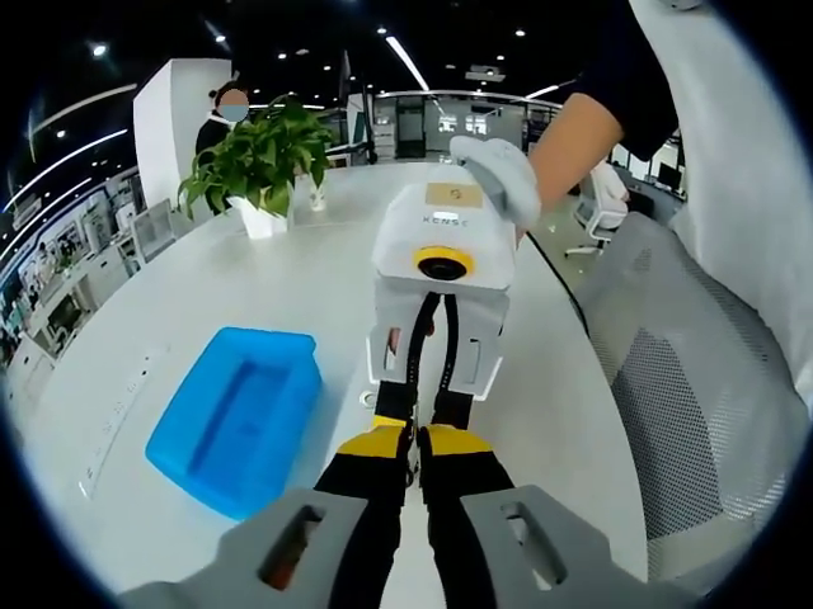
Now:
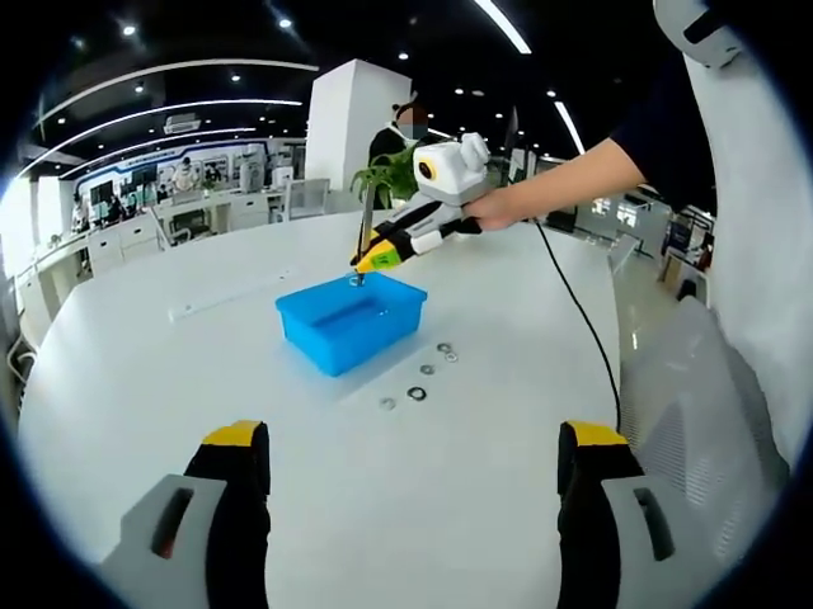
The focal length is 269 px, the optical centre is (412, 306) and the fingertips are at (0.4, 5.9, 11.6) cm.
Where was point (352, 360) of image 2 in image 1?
[269, 495]
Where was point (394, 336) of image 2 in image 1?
[302, 419]
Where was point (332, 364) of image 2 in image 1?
[245, 514]
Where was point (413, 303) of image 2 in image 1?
[302, 360]
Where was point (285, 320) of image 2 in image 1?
[164, 470]
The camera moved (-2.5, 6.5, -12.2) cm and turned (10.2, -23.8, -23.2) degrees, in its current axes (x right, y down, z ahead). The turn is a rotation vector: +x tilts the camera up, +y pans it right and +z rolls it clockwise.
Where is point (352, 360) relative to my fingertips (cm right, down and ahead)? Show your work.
Same point in image 1: (269, 495)
Lens distortion: too large to triangulate
Depth by eye ≈ 28.4 cm
Right of the camera ≈ -6.5 cm
Down from the camera ≈ 6.0 cm
Offset = (right, down, depth) − fingertips = (-6.5, 6.0, 28.4) − (0.4, 5.9, 11.6) = (-6.9, 0.1, 16.8) cm
Would closing now pinch that exact spot? no
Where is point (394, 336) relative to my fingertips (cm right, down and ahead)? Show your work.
Same point in image 1: (302, 419)
Lens distortion: significant, but it mostly cancels in the depth
With the camera's turn undone = (302, 419) rotated by (-10.2, 23.8, 23.2) degrees = (370, 432)
Parallax in y = 432 − 336 = 96 px
Pixels from centre = 432 − 306 = 126 px
Depth = (focal length × move down − pixels from centre × move ahead) ÷ parallax = (269 × 6.5 − 126 × (-12.2)) ÷ 96 = (1748.5 − (-1537.2)) ÷ 96 = 3285.7 ÷ 96 = 34.2 cm
Right of the camera ≈ -2.3 cm
Down from the camera ≈ 4.0 cm
Offset = (right, down, depth) − fingertips = (-2.3, 4.0, 34.2) − (0.4, 5.9, 11.6) = (-2.7, -1.9, 22.6) cm
Would closing now pinch that exact spot? no
